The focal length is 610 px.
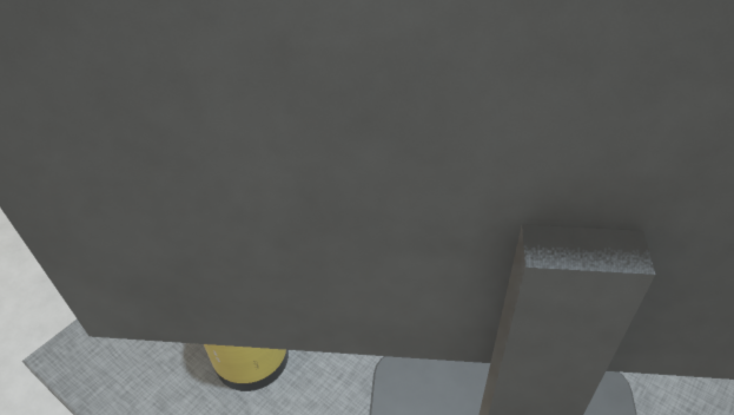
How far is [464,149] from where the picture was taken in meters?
0.255

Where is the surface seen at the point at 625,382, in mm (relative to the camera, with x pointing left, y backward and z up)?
(-220, -514, -149)

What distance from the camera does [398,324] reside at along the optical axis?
1.167ft

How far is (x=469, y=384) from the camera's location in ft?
1.699

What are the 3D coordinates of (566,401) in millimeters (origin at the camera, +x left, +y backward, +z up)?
(-115, -348, -112)

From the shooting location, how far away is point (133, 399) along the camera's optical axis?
532mm

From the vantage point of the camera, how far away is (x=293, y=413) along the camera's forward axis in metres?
0.517

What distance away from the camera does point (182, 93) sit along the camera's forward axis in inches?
9.82

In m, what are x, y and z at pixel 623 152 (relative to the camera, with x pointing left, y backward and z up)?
(-0.105, -0.247, 0.022)

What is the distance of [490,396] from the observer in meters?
0.364

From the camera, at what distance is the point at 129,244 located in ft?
1.068

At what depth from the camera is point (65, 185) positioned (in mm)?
297

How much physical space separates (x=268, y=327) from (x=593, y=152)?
21.7 cm
